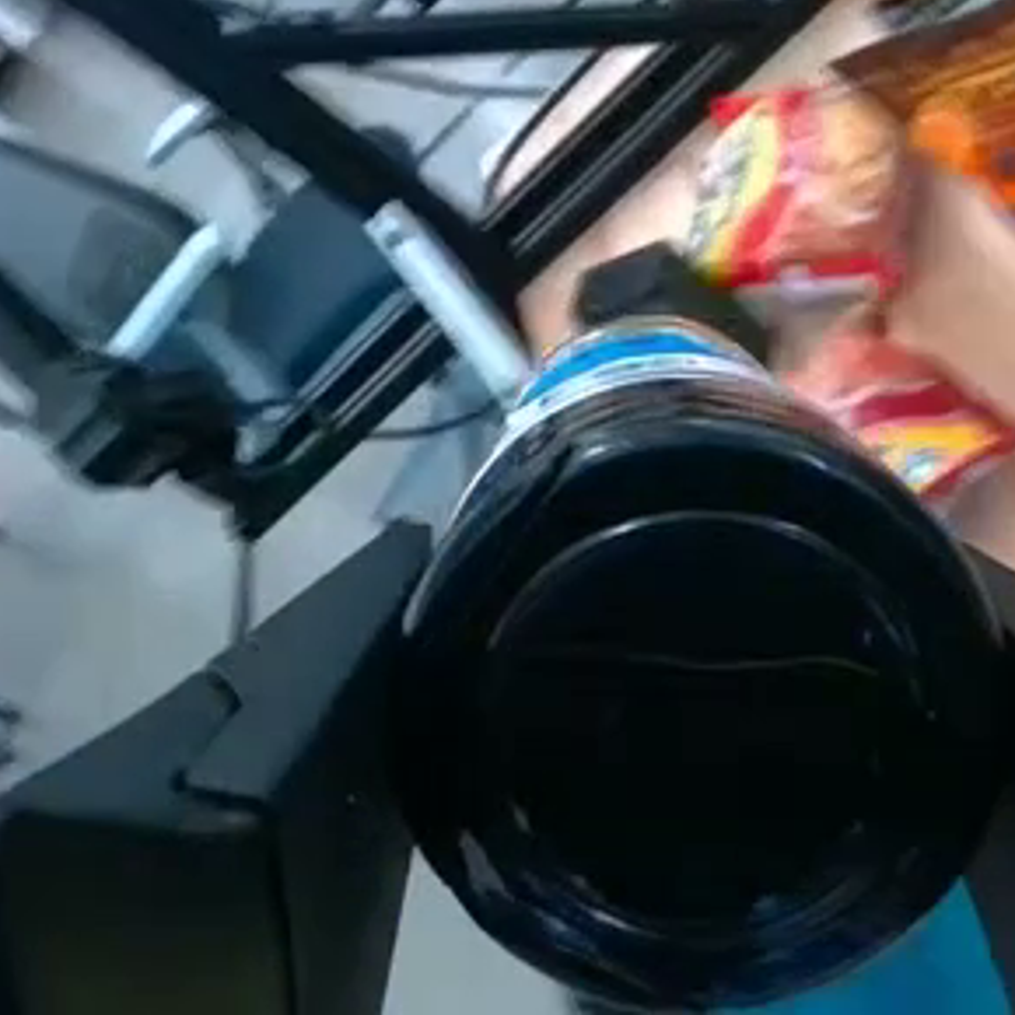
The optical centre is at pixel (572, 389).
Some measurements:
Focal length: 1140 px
How is the black-lidded jar positioned relative to the camera? Give its x, y, z in cm, where the axes are x right, y down, z forward.

(0.9, 2.3, 8.0)

